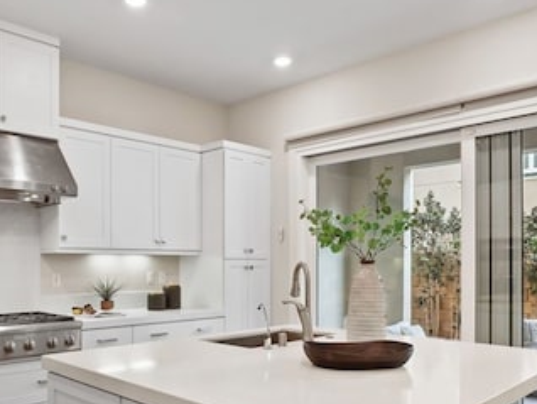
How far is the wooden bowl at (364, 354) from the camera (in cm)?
194.0
